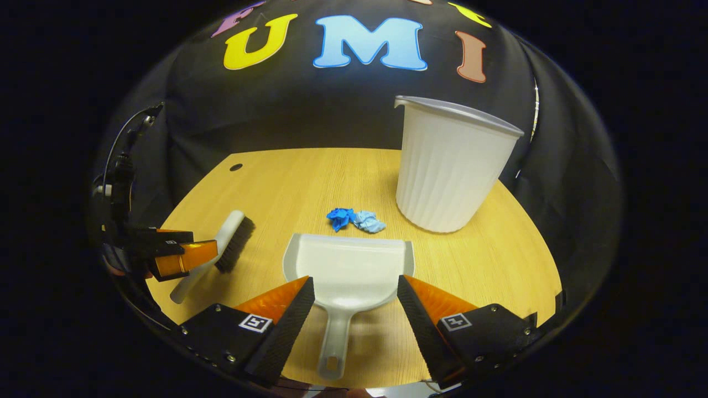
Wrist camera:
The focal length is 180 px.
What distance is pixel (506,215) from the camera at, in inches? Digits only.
13.1
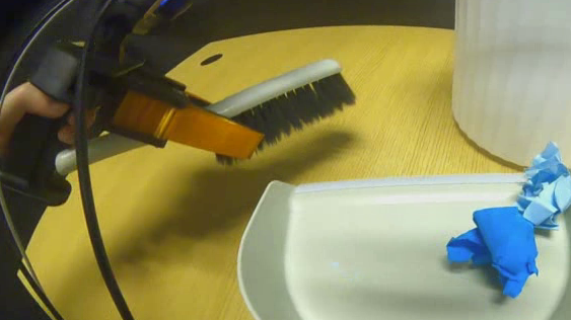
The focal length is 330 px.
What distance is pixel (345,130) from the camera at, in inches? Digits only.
13.9
